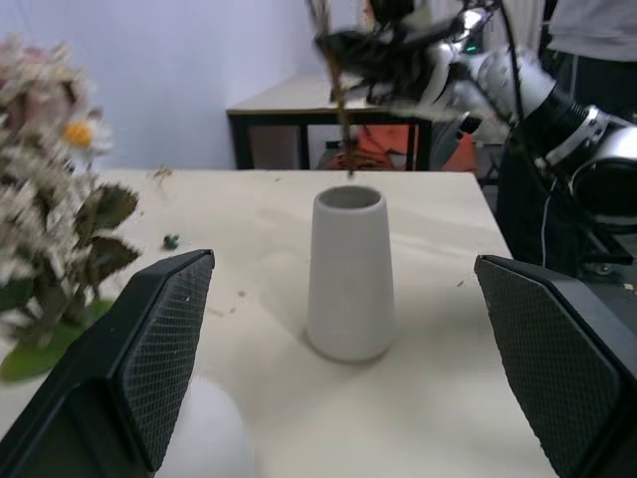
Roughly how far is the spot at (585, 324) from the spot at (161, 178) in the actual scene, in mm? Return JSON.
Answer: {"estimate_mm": 794}
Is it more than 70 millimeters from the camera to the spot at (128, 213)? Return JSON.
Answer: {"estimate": true}
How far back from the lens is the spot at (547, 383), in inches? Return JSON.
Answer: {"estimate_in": 3}
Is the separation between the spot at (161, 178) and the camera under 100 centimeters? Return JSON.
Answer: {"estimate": true}
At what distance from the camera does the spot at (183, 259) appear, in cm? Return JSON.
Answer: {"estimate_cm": 9}
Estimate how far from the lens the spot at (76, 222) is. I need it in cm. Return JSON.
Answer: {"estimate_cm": 14}
